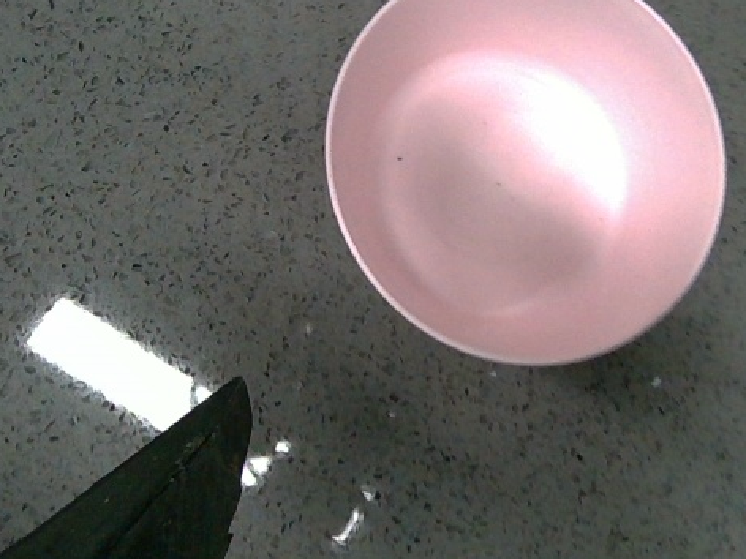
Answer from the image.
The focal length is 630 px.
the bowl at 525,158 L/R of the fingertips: Right.
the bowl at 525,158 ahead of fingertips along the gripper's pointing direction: 14.0cm.
